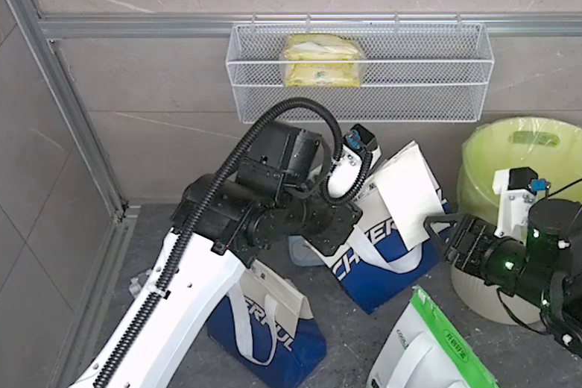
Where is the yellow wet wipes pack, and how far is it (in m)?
(311, 60), 0.888 m
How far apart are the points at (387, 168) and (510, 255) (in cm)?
19.3
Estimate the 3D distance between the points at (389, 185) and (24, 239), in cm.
65.2
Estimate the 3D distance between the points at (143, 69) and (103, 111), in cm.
14.5
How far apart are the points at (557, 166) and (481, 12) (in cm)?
29.9
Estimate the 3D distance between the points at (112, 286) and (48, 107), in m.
0.359
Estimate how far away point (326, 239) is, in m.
0.643
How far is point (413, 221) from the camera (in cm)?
75.1
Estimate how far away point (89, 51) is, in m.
0.986
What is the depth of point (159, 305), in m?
0.456
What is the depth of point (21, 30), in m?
0.916
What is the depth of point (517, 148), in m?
0.972
